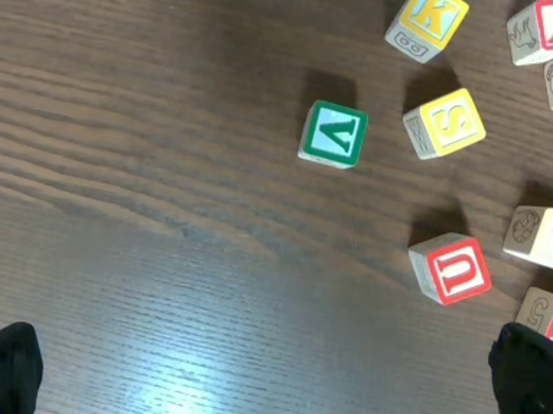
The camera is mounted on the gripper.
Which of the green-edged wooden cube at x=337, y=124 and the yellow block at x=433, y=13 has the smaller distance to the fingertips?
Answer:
The answer is the green-edged wooden cube.
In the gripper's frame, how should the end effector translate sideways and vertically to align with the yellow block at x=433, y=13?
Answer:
You'd move 3.8 inches right and 1.7 inches up.
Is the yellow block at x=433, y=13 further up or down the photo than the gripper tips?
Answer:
The yellow block at x=433, y=13 is further up in the photo.
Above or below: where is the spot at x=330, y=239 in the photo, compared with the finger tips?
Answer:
In the photo, the spot at x=330, y=239 is above the finger tips.
